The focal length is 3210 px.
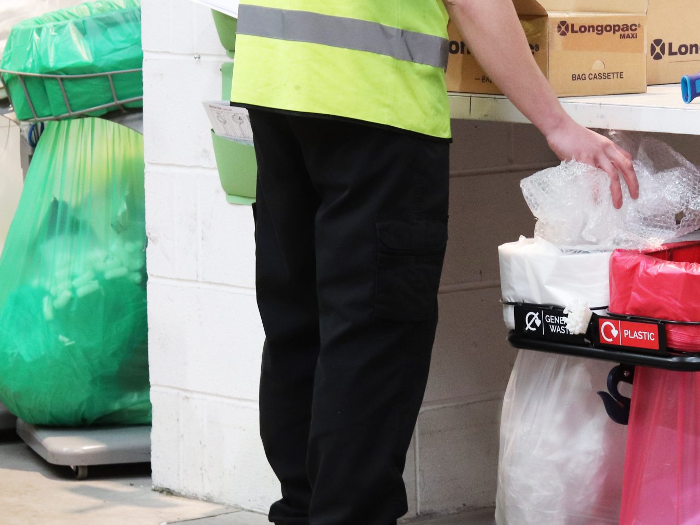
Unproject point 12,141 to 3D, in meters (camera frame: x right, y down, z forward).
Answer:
(-0.74, -0.27, 7.07)

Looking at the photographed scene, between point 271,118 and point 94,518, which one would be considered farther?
point 94,518

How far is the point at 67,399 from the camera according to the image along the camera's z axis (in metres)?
6.56

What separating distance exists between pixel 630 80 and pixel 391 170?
559 millimetres

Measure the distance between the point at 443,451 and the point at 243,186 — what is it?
27.9 inches

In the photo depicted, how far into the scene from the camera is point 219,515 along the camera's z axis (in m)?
5.90

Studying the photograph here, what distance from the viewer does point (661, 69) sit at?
492 cm

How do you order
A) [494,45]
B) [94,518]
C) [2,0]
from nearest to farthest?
[494,45]
[94,518]
[2,0]

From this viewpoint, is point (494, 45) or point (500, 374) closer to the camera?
point (494, 45)

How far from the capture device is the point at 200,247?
6.02m

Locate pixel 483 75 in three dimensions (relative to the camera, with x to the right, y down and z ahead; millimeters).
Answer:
(198, -278, 4759)

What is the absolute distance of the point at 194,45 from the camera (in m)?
5.89

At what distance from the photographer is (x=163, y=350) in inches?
244

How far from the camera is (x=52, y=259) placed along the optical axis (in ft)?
21.6

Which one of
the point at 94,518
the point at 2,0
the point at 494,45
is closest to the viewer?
the point at 494,45

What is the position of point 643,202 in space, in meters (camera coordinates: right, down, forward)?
(0.41, -0.08, 4.44)

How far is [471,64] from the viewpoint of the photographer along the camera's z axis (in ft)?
15.6

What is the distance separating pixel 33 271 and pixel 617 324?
8.33 feet

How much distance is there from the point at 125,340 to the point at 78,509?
0.71 meters

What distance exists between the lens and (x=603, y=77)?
4.65 metres

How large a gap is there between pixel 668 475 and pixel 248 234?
168cm

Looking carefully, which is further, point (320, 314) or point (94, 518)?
point (94, 518)

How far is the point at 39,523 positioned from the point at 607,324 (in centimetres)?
179
